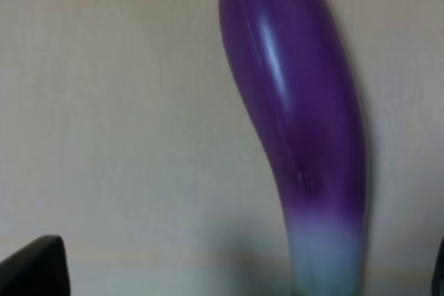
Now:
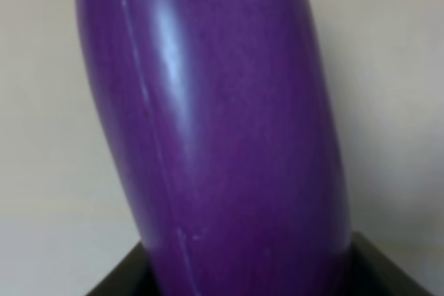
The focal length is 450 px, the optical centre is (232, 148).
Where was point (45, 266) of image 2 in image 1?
out of view
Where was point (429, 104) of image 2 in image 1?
out of view
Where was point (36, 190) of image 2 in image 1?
[180, 237]
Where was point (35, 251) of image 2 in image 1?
[184, 295]
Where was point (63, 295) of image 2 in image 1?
out of view
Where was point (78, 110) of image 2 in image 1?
[210, 159]
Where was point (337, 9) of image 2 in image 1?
out of view
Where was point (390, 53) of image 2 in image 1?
out of view
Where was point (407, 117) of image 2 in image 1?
out of view
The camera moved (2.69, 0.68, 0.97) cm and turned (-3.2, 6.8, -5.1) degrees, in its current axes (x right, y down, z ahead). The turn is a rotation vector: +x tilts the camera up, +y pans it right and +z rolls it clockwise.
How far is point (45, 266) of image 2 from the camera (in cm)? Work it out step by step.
Same point in image 1: out of view, so can't triangulate
Estimated depth ≈ 16.3 cm
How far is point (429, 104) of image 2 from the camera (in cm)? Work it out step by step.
Same point in image 1: out of view, so can't triangulate
Estimated depth ≈ 18.2 cm
